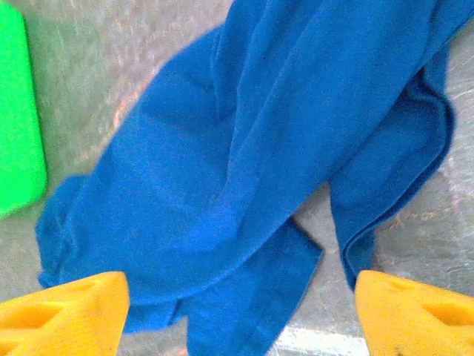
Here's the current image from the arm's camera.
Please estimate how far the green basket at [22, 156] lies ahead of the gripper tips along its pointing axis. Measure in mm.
288 mm

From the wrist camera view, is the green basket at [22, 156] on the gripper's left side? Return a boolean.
True

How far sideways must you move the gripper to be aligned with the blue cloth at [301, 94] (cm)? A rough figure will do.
Right by 4 cm

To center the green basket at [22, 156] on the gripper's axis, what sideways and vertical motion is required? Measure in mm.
Left by 292 mm, down by 72 mm

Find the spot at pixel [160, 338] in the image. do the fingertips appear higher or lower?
Higher

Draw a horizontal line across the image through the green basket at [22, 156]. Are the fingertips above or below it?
Below

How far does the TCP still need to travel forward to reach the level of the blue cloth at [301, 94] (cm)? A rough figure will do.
12 cm

